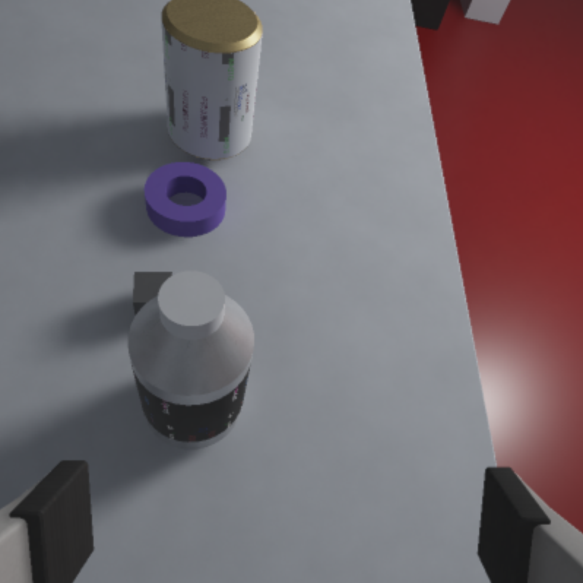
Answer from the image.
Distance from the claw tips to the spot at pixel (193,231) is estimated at 31.6 cm.
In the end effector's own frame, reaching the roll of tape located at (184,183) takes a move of 9.9 cm left, 9.3 cm up and 32.5 cm forward.
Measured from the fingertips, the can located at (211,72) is 34.9 cm away.
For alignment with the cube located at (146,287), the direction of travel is left.
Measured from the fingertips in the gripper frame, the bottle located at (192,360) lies 5.2 cm left, 0.3 cm up and 12.2 cm forward.
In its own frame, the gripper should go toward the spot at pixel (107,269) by 14.6 cm left and 2.9 cm up.
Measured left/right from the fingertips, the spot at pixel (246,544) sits 3.4 cm left.
